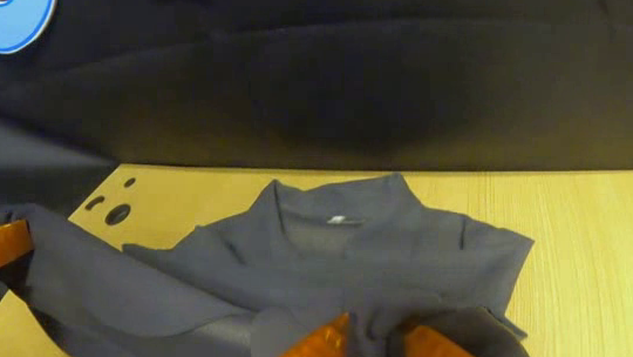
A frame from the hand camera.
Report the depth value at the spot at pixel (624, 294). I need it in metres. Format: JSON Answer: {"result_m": 0.239}
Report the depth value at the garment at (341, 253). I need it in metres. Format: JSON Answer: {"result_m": 0.382}
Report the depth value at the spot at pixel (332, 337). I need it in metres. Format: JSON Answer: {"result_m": 0.127}
